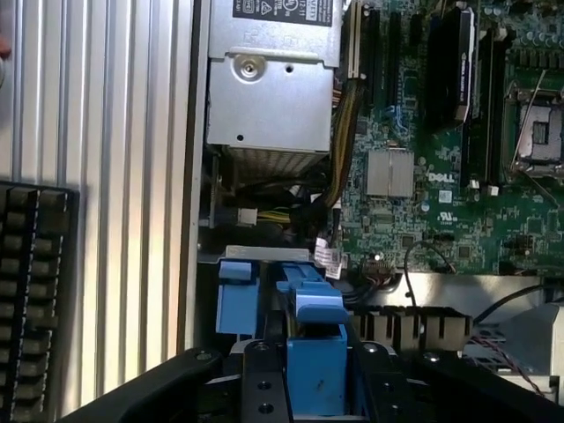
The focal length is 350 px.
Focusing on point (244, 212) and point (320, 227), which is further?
point (320, 227)

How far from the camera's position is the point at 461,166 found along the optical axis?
1.108 feet

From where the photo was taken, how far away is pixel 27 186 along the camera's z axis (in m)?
0.303

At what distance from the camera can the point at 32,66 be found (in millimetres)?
327

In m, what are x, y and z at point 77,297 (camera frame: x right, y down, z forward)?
(-0.197, 0.080, 0.334)

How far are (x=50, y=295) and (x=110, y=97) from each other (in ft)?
0.631

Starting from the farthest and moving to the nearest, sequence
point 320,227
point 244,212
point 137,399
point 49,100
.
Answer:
point 49,100, point 320,227, point 244,212, point 137,399

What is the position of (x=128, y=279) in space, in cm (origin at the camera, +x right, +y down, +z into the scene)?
(-15.1, 6.3, 34.0)

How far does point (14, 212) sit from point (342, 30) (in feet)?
1.096

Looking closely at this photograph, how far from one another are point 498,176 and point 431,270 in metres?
0.112

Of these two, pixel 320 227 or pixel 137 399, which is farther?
pixel 320 227

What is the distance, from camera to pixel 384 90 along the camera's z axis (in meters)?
0.331

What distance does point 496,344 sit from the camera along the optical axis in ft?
1.027

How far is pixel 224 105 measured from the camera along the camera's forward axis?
0.174 meters

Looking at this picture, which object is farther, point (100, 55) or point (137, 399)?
point (100, 55)

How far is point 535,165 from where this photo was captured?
1.110 ft

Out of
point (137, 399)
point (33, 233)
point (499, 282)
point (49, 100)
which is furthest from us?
point (499, 282)

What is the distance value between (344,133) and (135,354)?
29.0cm

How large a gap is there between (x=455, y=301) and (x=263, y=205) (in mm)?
236

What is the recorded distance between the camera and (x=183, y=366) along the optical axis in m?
0.095

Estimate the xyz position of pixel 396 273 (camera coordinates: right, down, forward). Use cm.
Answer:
(11.5, 5.8, 34.7)

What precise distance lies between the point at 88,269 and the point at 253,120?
0.840 ft

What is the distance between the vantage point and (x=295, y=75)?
17.6 cm
